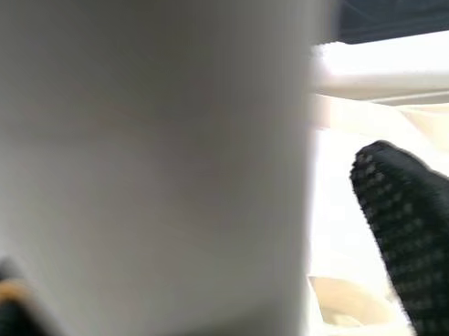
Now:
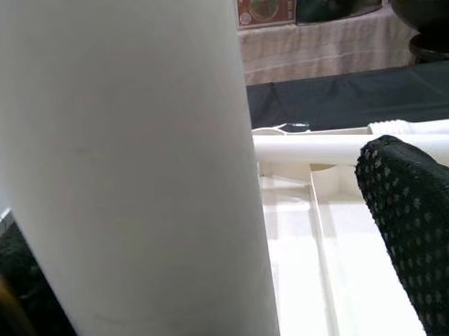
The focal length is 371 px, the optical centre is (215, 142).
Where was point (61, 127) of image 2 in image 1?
out of view
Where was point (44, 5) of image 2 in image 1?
out of view
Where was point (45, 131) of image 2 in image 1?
out of view
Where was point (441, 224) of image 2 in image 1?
on the gripper
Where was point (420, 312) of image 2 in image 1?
on the gripper
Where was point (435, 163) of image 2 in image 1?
on the gripper
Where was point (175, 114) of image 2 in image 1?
out of view
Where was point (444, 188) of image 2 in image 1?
on the gripper
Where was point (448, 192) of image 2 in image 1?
on the gripper
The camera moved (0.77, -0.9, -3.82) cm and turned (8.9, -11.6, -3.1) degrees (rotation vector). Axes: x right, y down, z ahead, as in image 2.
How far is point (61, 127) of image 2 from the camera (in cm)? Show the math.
Match in image 1: out of view, so can't triangulate
Estimated depth ≈ 5.2 cm
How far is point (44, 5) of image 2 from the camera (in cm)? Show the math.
Match in image 1: out of view, so can't triangulate
Estimated depth ≈ 4.6 cm
